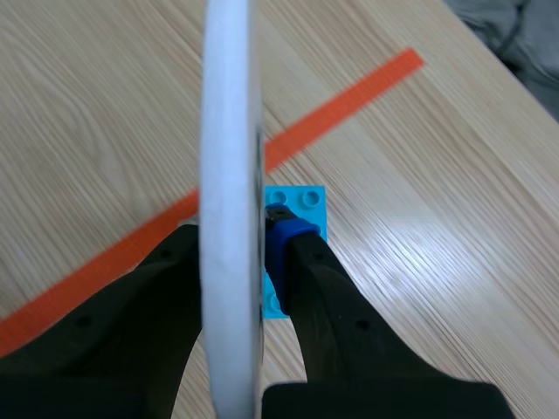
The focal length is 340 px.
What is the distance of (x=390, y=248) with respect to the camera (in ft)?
0.832

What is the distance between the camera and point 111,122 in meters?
0.240

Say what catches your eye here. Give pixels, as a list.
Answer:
- small light-blue studded plate (301, 206)

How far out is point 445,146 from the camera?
28.4cm

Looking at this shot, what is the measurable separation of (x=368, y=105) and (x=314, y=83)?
4.7 centimetres

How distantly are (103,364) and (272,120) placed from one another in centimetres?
22.3

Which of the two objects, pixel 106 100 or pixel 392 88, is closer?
pixel 106 100

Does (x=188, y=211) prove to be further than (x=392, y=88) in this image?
No

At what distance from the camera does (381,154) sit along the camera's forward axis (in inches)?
10.69

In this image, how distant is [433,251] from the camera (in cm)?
25.9

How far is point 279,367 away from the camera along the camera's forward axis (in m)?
0.221

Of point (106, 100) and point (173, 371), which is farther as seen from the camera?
point (106, 100)

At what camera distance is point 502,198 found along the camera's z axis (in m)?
0.281

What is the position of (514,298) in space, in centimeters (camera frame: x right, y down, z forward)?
(17.7, 7.0, 26.1)

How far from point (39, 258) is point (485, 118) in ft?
1.177

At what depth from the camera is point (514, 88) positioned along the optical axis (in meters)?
0.312

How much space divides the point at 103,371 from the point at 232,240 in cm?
3.5

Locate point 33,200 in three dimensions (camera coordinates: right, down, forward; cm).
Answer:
(-16.3, -0.5, 21.9)
